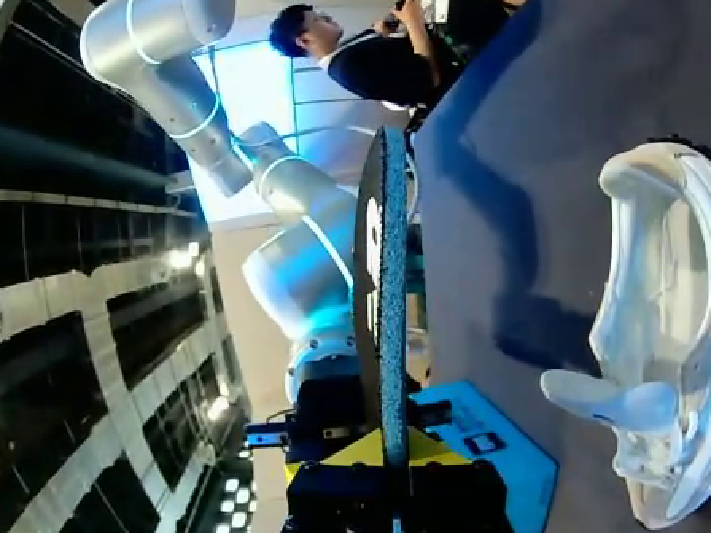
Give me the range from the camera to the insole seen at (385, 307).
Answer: It's roughly 0.082 meters from the lens.
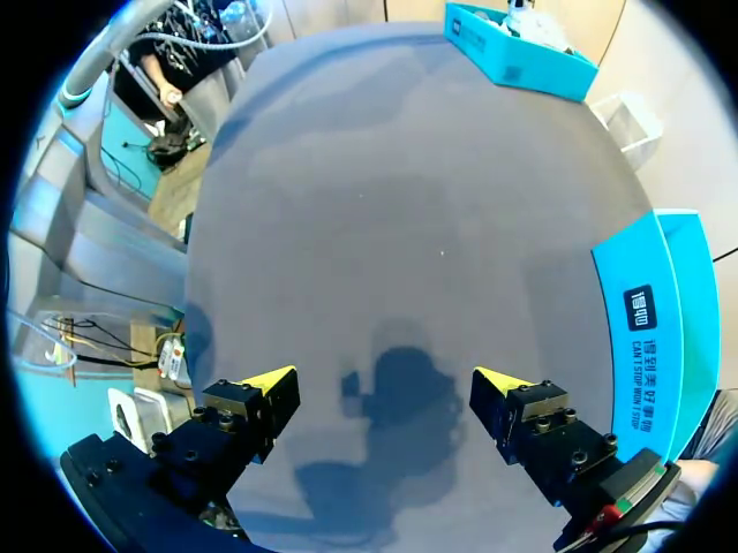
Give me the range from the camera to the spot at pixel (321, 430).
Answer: It's roughly 0.247 meters from the lens.
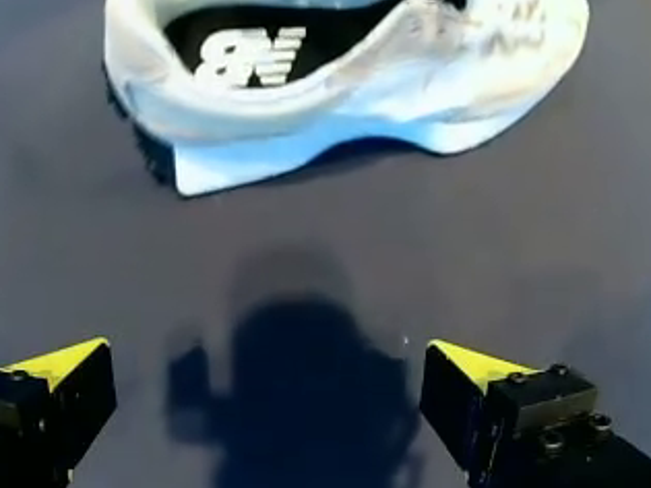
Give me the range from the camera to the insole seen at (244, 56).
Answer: It's roughly 0.195 meters from the lens.
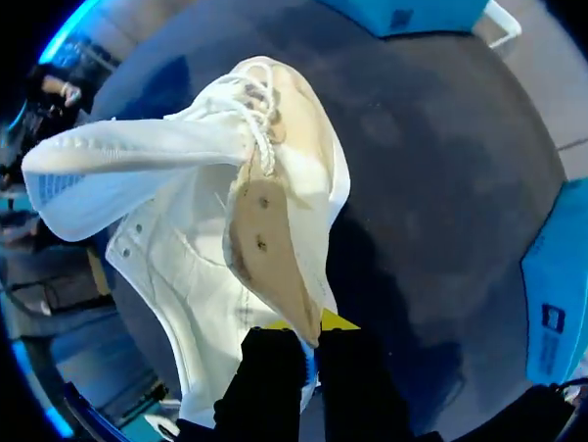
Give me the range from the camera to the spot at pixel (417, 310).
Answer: It's roughly 0.189 meters from the lens.
